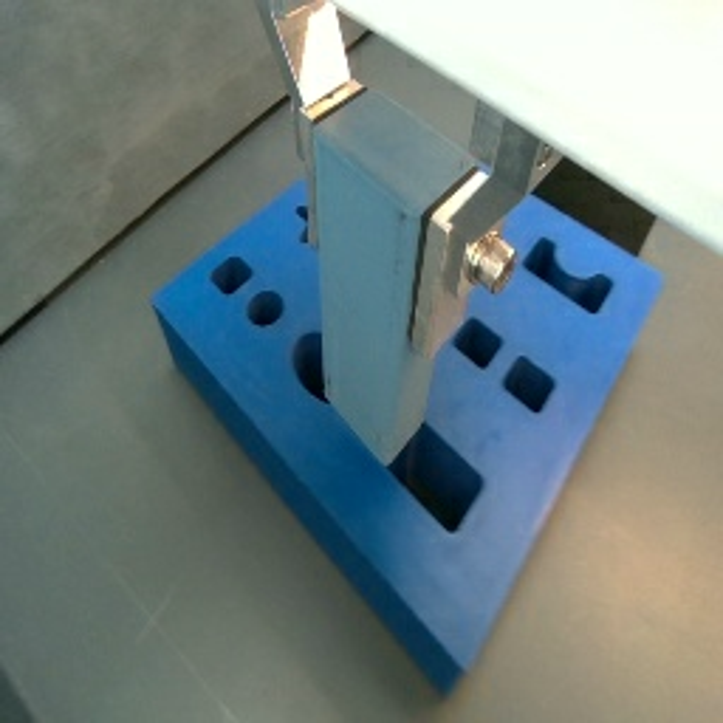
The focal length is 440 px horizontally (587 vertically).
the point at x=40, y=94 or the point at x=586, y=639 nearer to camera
the point at x=586, y=639
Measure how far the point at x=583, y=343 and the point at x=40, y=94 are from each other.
407 mm
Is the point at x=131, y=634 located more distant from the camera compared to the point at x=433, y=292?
yes
